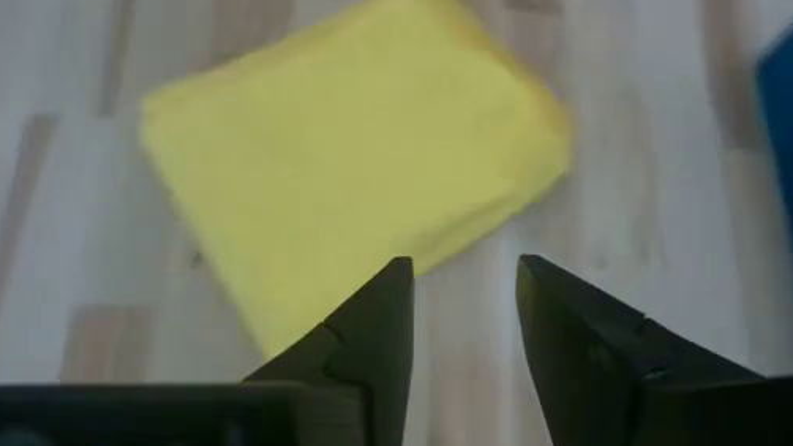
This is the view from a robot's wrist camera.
Which way is the yellow cloth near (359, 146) from the gripper, left or right? left
What forward distance along the gripper's pointing direction separates the fingertips from the yellow cloth (inches)? 7.1 inches
